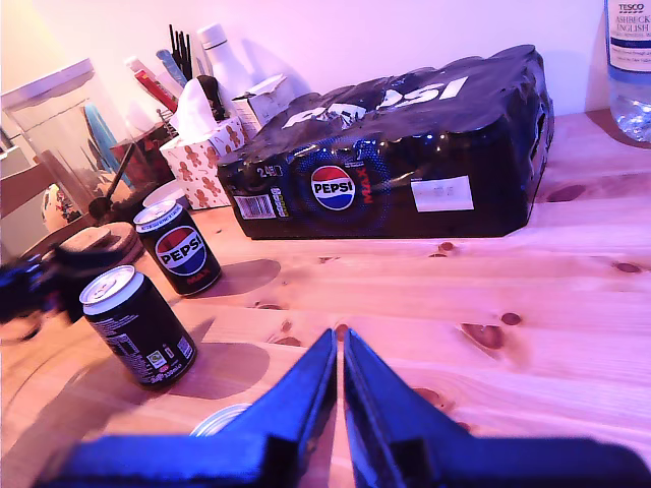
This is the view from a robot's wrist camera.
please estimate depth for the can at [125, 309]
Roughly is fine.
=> around 42 cm
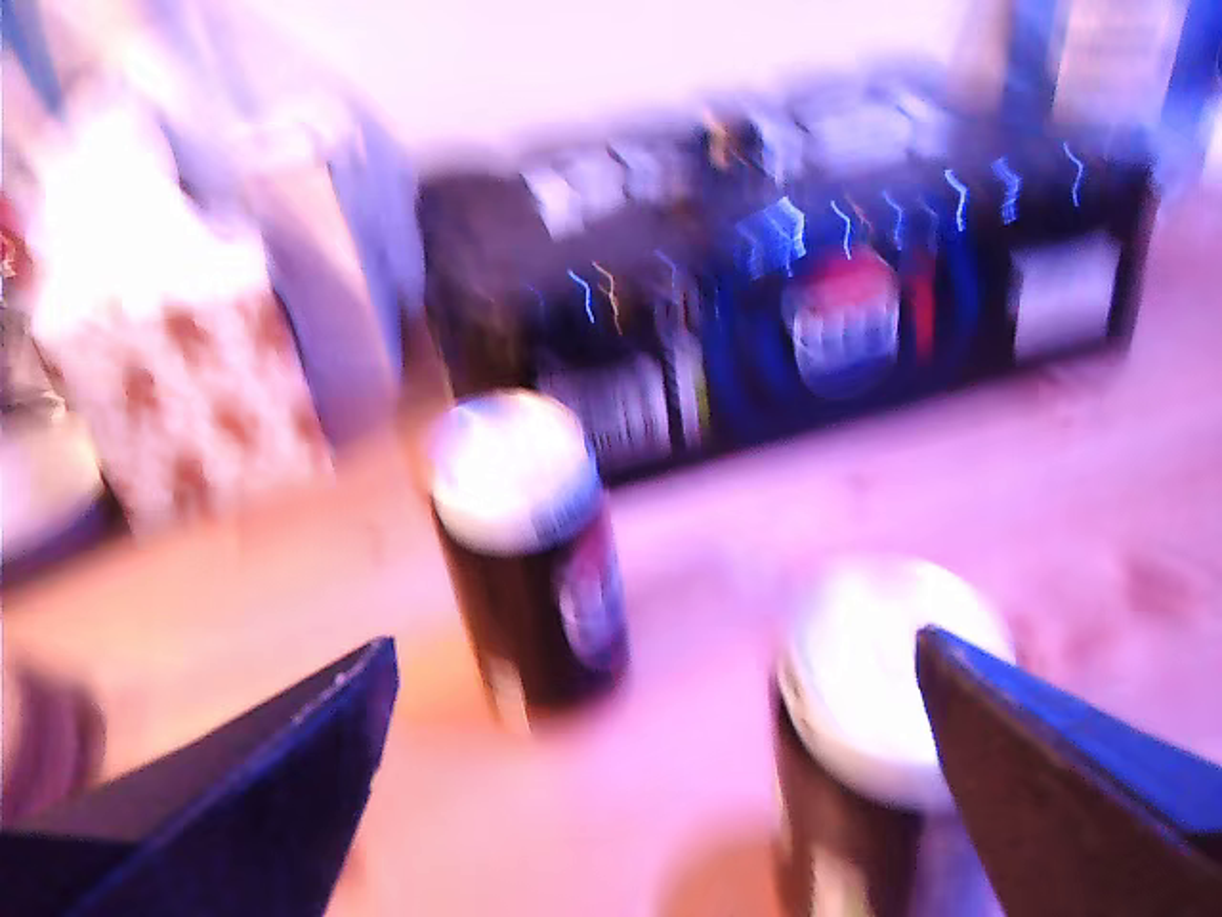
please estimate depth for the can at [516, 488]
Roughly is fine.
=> around 29 cm
